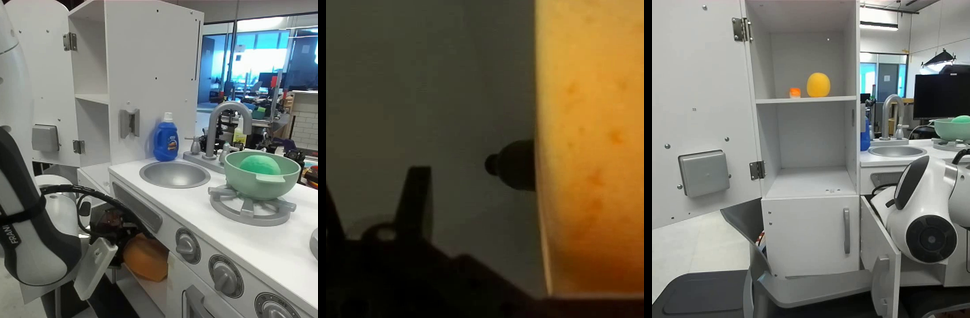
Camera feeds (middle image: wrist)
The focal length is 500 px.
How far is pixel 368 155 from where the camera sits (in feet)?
1.21

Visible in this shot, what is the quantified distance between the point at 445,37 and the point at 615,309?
30.5 centimetres

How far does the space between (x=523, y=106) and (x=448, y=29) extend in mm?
86

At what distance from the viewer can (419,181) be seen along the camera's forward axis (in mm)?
145

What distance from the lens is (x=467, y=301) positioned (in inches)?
3.60

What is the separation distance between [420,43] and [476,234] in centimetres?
15.6

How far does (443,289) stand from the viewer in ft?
0.31

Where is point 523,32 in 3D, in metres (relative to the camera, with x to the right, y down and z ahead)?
(0.024, -0.079, 0.308)

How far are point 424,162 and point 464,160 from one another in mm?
33

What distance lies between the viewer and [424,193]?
0.451 feet

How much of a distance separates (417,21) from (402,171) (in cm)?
11.2

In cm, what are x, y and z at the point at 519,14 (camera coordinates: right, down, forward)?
(2.2, -9.0, 30.4)

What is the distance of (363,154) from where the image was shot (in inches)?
14.42

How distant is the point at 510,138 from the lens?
0.38 meters

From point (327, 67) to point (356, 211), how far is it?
10.7 centimetres

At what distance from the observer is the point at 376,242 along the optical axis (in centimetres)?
11.5

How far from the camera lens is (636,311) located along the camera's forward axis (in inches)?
3.74

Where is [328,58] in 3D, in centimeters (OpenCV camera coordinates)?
(-10.9, -7.0, 34.5)
